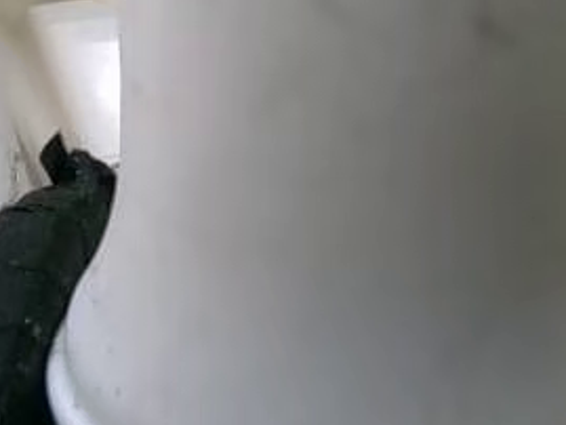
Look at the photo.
**Question:** Please tell me the depth of the spot at pixel (304, 247) as seen from the camera. Give it in cm.
**Answer:** 5.5

**Question:** How much distance separates the camera from the spot at pixel (26, 264) in cm?
**Answer:** 7.4

**Question:** depth from camera for the spot at pixel (322, 53)
Give it in cm.
**Answer:** 5.4

**Question:** Estimate the camera's range to the spot at pixel (81, 411). Give it in cm.
**Answer:** 6.4

**Question:** Could you tell me how far apart the spot at pixel (322, 53) and the spot at pixel (81, 411) really are in cm?
**Answer:** 3.1

**Question:** How far is the spot at pixel (53, 270) from me, looking through this camera in cm?
**Answer:** 7.5

